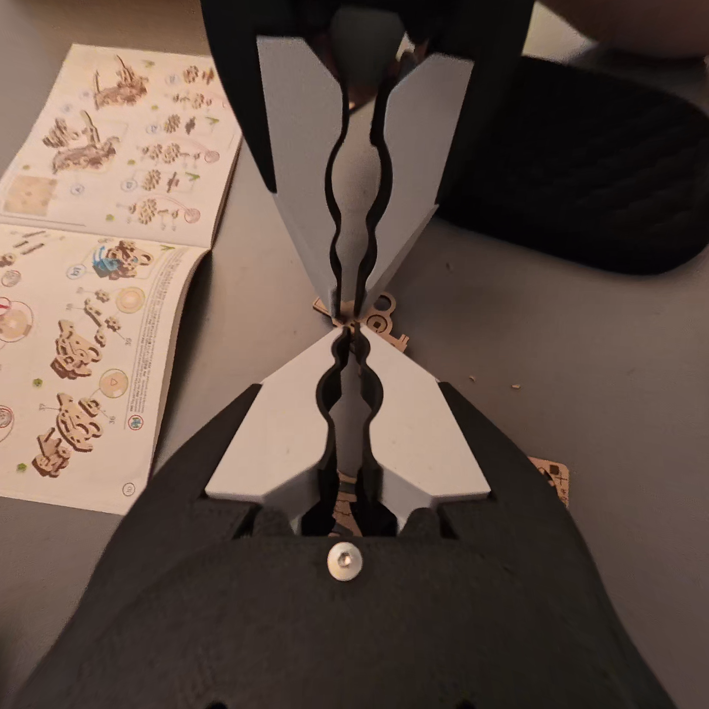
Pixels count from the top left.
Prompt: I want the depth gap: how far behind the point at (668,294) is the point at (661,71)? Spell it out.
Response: thirty-seven millimetres

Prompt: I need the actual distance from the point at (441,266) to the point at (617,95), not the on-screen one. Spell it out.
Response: one hundred fifty-four millimetres

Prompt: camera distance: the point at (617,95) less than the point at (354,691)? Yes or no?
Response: no

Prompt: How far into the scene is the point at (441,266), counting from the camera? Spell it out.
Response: one hundred eighty millimetres

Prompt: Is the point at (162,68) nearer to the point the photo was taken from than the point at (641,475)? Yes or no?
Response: no

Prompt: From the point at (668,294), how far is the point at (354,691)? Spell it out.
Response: two hundred forty-three millimetres

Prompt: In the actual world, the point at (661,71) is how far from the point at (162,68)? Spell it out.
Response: three hundred fifty-eight millimetres

